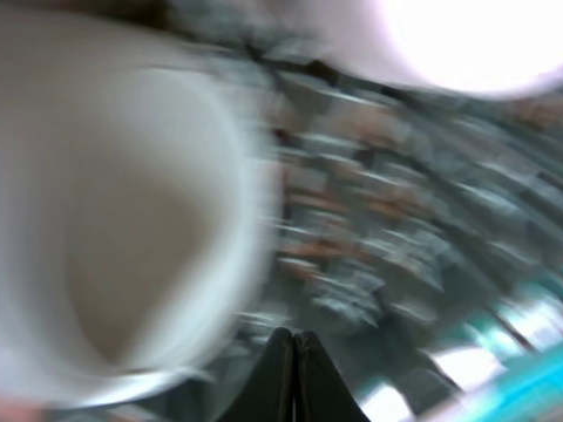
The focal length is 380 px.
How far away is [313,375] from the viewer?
6.8 cm

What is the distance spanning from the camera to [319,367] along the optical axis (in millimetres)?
72

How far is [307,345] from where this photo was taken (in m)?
0.082

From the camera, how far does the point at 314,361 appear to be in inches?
2.90

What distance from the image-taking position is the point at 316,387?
0.211 ft

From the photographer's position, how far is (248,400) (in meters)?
0.061
